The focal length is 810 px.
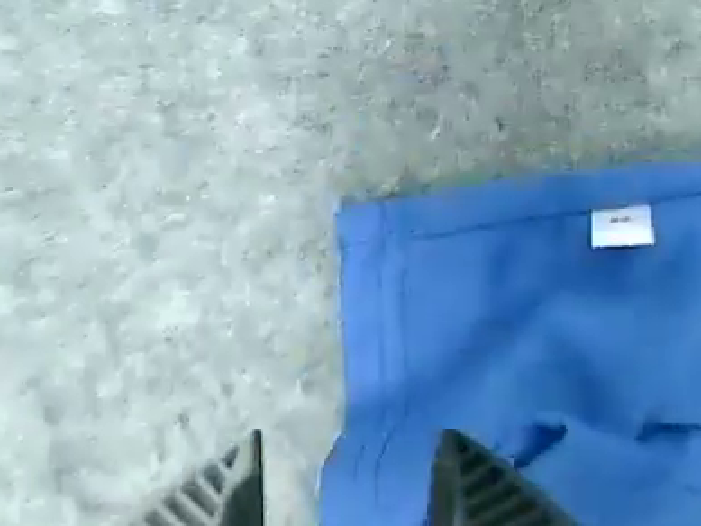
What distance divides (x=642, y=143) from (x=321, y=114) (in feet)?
0.272

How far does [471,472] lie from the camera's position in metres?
0.118

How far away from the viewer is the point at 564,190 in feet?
0.685

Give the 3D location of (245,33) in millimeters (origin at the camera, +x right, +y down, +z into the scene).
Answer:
(-27, -58, 212)

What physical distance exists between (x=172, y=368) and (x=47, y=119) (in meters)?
0.072

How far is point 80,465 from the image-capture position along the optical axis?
0.712 ft

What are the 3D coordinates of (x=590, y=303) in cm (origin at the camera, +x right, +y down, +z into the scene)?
(6.1, 1.0, 20.9)

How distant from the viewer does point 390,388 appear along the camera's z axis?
20.8 centimetres

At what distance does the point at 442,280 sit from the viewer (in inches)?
8.29

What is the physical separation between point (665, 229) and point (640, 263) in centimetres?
1.0

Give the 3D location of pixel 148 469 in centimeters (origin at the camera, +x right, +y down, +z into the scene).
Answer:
(-5.5, 5.6, 21.7)

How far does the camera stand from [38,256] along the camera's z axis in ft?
0.705

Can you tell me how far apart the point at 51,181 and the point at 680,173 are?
16.1 centimetres

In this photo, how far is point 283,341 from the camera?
0.216 m

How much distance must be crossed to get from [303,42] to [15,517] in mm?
149

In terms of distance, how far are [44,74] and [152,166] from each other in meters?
0.036

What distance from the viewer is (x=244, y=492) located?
116mm

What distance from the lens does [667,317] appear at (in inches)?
8.23
